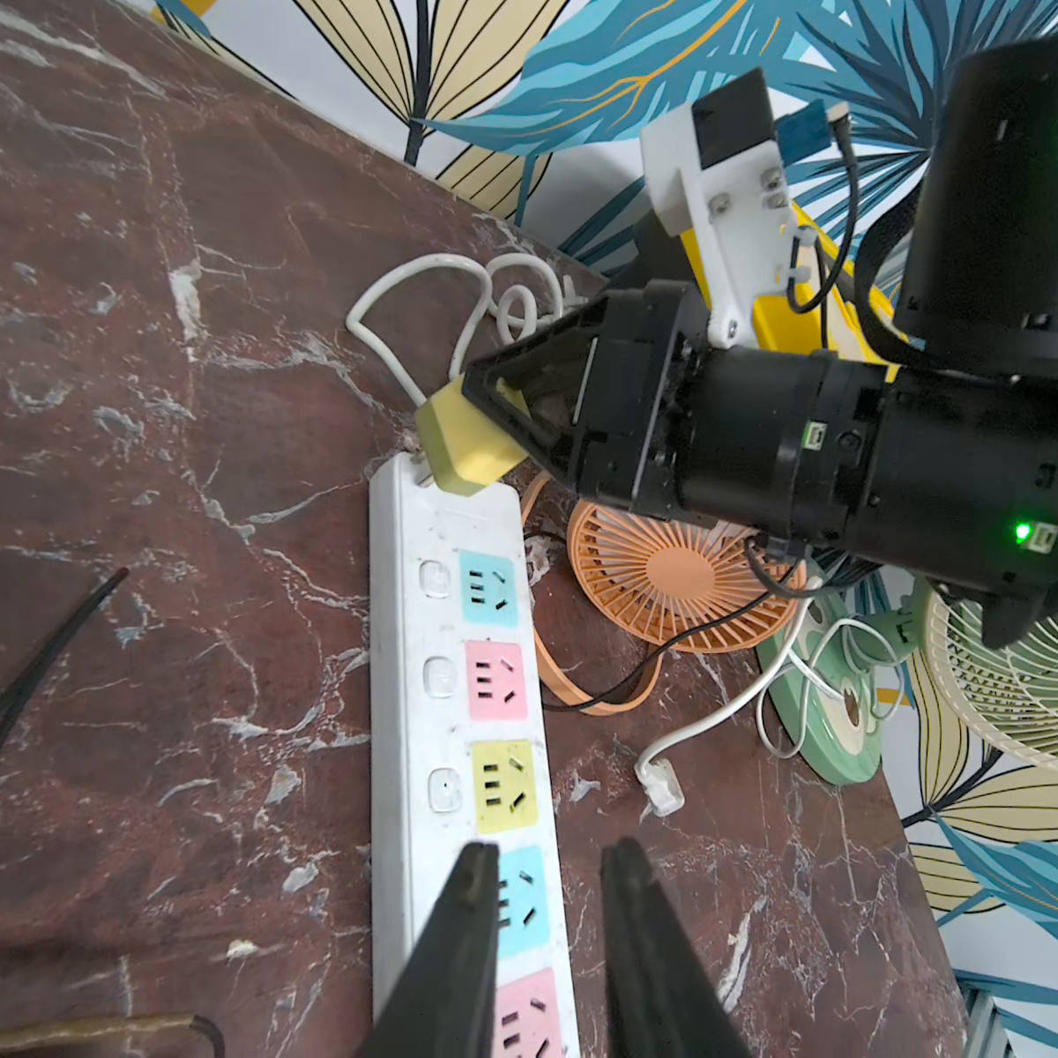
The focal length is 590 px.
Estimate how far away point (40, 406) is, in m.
0.21
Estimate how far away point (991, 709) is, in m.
0.46
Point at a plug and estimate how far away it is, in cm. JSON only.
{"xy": [652, 773], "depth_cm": 33.5}
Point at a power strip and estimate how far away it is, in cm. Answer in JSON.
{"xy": [458, 721], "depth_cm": 25.4}
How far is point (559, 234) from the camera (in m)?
0.56
